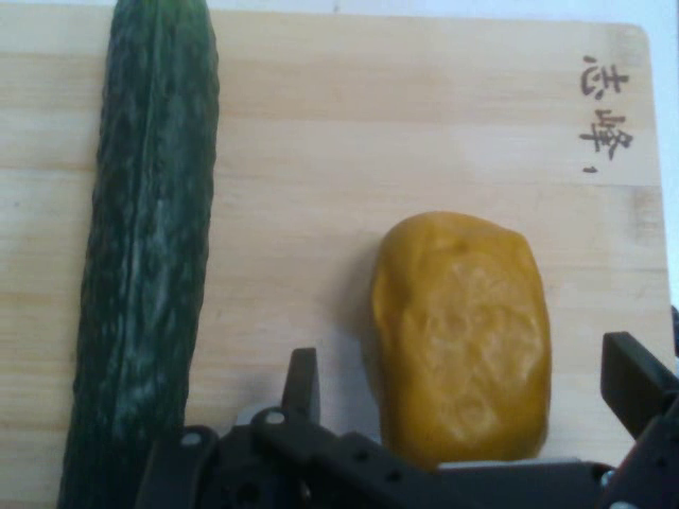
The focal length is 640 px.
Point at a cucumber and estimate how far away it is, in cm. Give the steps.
Pixel: (152, 196)
Edges: (87, 249), (206, 262)
Span in pixels = sqrt((206 - 87)^2 + (262 - 249)^2) = 120 px
Real span ≈ 3.9 cm
Depth = focal length * real span / span in pixels = 640 * 3.9 / 120 = 20.8 cm
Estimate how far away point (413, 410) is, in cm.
18.9
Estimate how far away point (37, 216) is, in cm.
24.8
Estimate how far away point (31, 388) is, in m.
0.236
